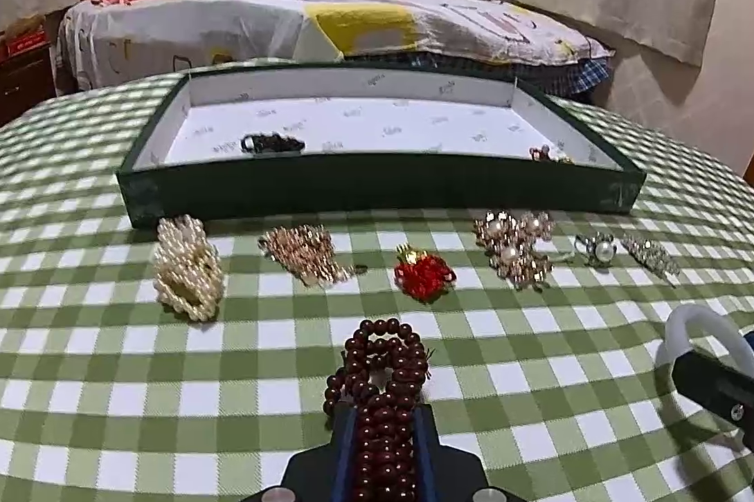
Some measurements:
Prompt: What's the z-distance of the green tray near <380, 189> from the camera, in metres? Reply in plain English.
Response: From where the picture was taken, the green tray near <380, 189> is about 0.220 metres away.

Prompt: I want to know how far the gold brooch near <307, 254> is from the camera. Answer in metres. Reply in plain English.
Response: From the lens, the gold brooch near <307, 254> is about 0.194 metres away.

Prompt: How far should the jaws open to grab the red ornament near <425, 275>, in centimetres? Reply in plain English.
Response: Width-wise, the red ornament near <425, 275> comes in at 2.7 centimetres.

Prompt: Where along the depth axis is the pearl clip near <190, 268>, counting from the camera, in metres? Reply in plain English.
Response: From where the picture was taken, the pearl clip near <190, 268> is about 0.162 metres away.

